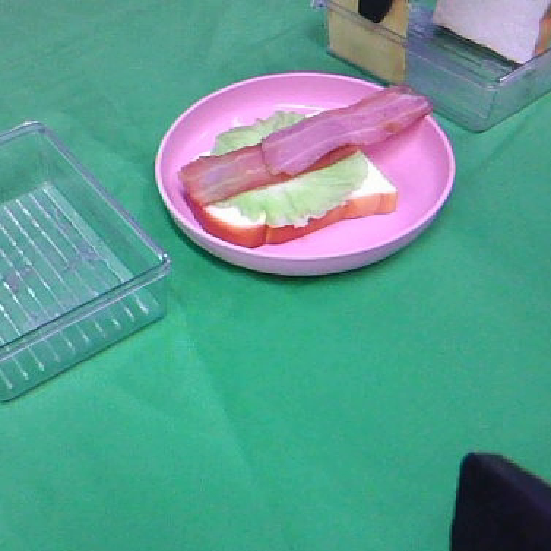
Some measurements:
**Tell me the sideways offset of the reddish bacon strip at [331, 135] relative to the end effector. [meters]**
right by 0.104 meters

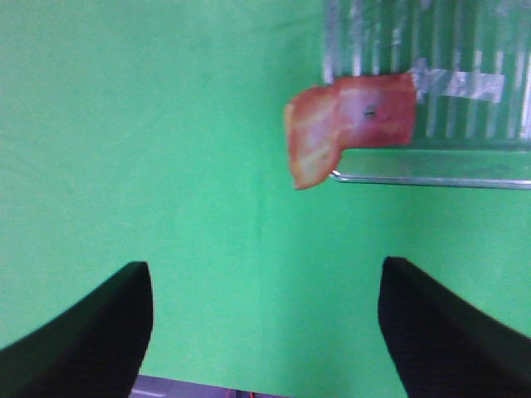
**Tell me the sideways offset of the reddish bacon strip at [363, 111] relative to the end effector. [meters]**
right by 0.062 meters

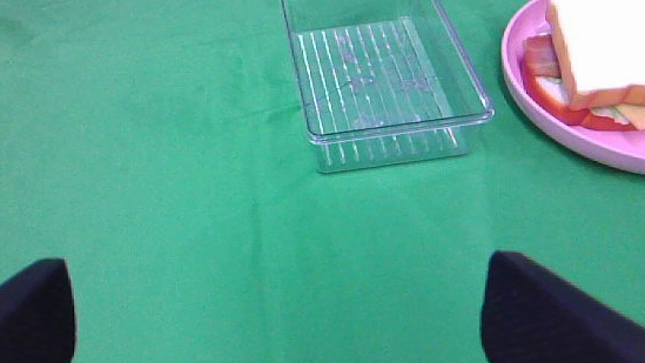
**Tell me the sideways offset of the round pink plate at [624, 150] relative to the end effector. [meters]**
right by 0.246 meters

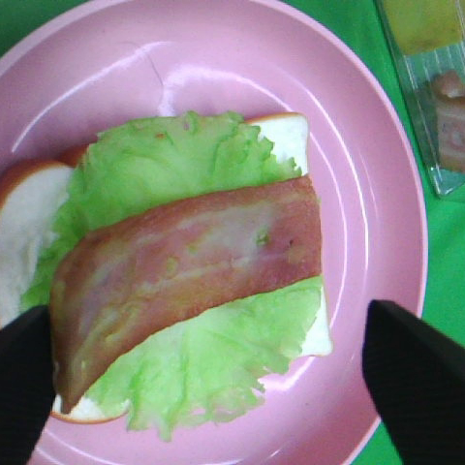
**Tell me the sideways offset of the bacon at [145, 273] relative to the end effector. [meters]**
left by 0.019 meters

